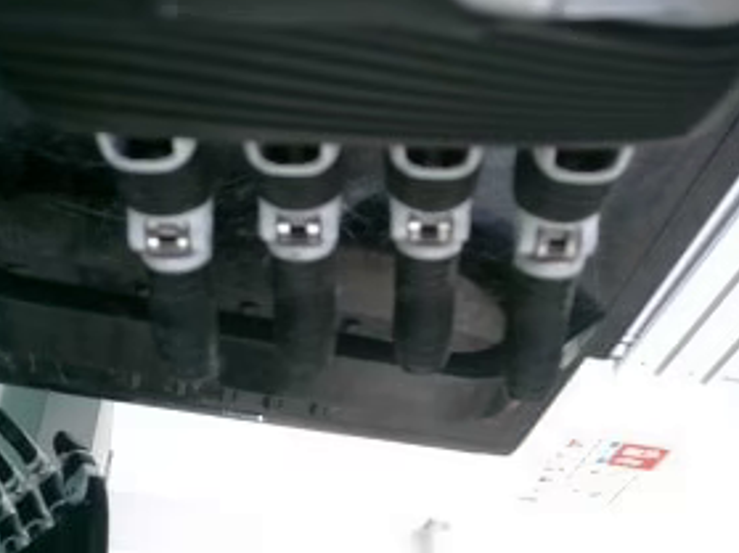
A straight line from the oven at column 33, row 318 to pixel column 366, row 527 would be 100.2 cm long.
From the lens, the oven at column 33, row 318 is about 26.1 cm away.
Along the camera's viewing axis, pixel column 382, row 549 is 123.8 cm out.
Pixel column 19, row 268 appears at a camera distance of 28.1 cm.
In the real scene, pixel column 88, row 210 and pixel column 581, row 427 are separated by 86.1 cm, point to point.
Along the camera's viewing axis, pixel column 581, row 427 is 106.1 cm out.
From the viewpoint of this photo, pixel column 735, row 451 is 108.4 cm away.
